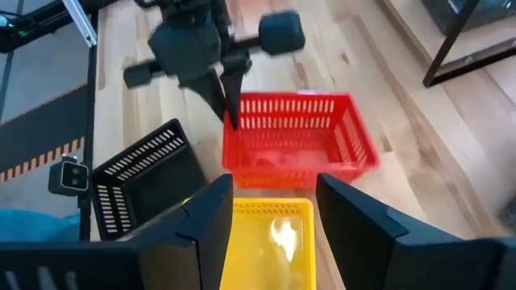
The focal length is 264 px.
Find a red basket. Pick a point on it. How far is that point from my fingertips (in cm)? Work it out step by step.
Where the fingertips would meet: at (282, 189), depth ≈ 10.9 cm
Red basket: at (298, 141), depth ≈ 35.3 cm
Ahead = object depth - fingertip depth = 35.3 - 10.9 = 24.4 cm
Right of the fingertips ≈ 4.6 cm
Down from the fingertips ≈ -2.3 cm
Distance = sqrt(ahead^2 + right^2 + down^2) = sqrt(24.4^2 + 4.6^2 + (-2.3)^2) = 24.9 cm
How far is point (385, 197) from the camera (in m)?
0.312
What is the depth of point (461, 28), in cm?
24.5
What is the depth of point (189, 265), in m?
0.053
